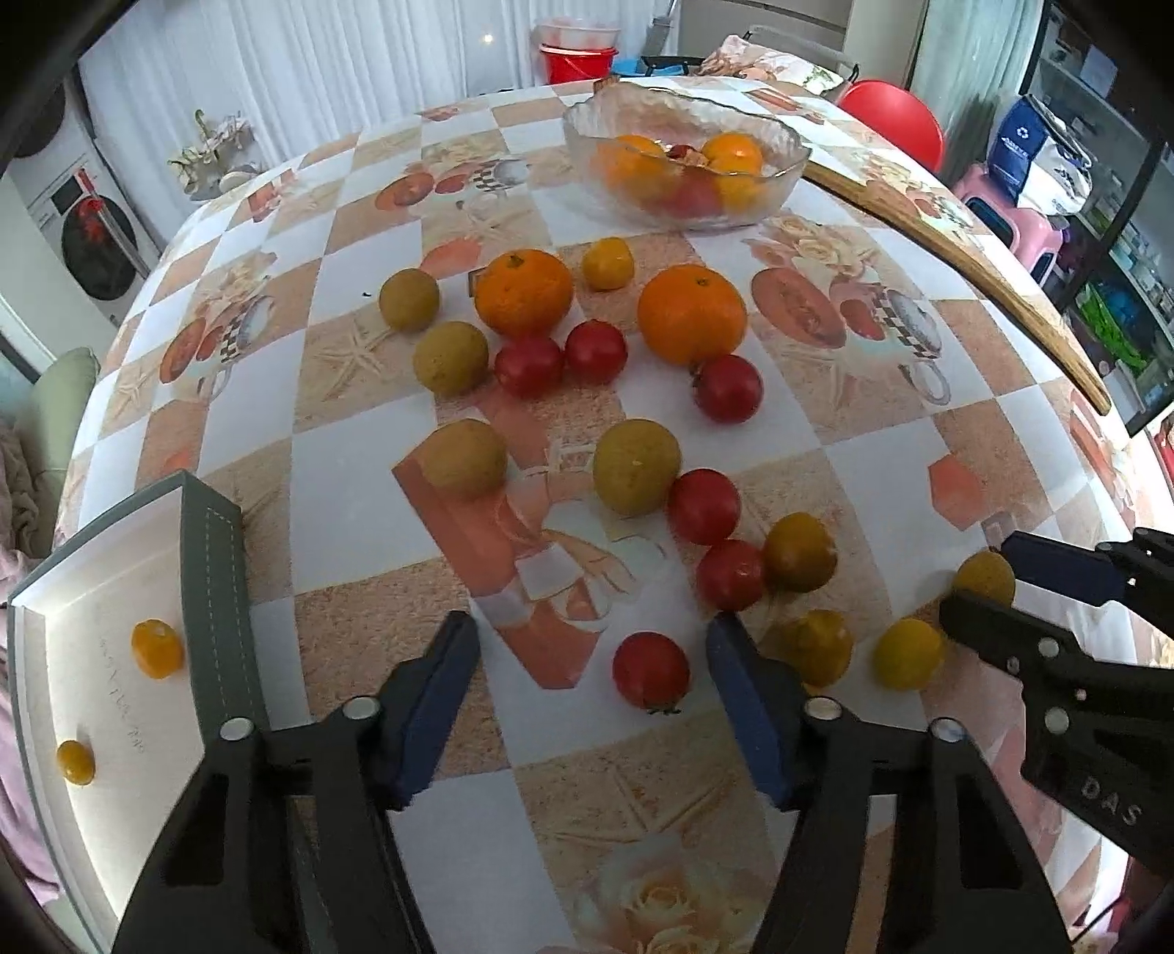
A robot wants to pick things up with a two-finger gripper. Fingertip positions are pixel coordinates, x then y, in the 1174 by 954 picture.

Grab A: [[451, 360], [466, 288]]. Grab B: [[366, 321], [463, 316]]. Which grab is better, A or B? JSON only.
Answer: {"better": "B", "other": "slips"}

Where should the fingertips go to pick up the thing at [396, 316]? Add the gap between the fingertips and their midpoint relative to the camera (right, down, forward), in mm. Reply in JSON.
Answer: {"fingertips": [[366, 320], [464, 315]], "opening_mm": 47, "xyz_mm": [-74, -76, 167]}

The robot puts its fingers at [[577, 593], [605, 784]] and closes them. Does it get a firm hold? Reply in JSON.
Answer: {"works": false, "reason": "slips"}

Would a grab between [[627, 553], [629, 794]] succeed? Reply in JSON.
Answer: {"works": true}

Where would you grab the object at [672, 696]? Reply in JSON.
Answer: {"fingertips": [[642, 595], [655, 752]]}

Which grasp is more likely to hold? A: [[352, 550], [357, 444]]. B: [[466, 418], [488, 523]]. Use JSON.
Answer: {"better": "B", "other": "misses"}

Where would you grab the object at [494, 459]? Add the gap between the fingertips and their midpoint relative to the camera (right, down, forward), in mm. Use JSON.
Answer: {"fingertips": [[453, 420], [492, 526]], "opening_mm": 42, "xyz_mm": [-38, -10, 140]}

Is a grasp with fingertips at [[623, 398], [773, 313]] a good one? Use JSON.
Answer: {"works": true}

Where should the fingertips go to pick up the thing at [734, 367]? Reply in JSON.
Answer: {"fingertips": [[645, 385], [764, 327]]}

